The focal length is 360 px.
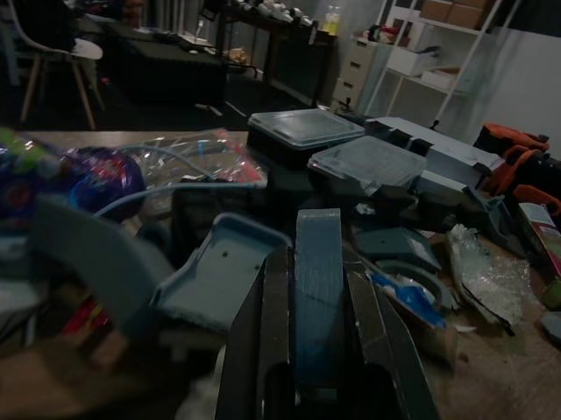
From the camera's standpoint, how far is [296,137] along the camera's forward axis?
0.411 meters

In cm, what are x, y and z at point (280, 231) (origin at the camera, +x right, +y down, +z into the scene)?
(-0.3, 1.7, 25.4)

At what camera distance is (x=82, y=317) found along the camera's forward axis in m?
0.191

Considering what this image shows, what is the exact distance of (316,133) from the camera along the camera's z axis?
440mm

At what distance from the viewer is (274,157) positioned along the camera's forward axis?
43.0cm

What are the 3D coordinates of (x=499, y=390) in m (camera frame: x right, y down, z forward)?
(0.132, 0.114, 0.221)

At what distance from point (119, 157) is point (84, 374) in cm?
15.8

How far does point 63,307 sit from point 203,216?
0.094 metres

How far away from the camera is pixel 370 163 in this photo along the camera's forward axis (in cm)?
38.8

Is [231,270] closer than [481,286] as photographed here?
Yes

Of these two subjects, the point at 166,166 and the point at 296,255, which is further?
the point at 166,166

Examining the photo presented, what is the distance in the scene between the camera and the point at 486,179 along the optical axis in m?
0.459

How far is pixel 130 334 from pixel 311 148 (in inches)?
12.02

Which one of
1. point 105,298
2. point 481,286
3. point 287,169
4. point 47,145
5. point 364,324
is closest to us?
point 364,324

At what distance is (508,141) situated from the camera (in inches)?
20.07

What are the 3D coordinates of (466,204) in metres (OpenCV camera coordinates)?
(0.188, -0.003, 0.370)

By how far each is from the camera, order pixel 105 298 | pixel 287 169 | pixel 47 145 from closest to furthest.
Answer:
pixel 105 298 → pixel 47 145 → pixel 287 169

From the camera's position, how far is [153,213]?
10.73 inches

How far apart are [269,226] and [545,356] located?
220 mm

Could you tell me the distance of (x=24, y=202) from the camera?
203mm

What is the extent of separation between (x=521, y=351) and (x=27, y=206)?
339 mm

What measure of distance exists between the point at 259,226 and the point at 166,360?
0.087m

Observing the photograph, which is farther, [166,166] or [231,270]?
[166,166]
